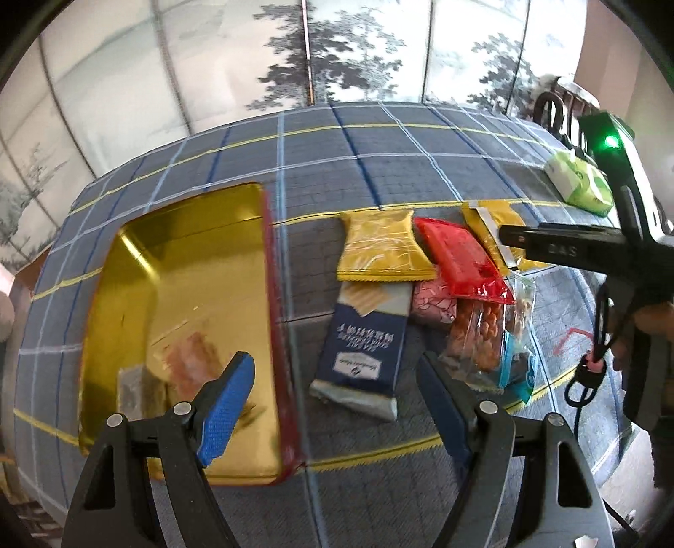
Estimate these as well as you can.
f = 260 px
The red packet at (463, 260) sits 7.3 inches from the camera.
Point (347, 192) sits 10.9 inches from the camera.
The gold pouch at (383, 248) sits 7.7 inches from the camera.
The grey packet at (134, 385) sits 5.3 inches from the camera.
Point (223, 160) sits 13.3 inches from the camera.
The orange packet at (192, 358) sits 6.4 inches from the camera.
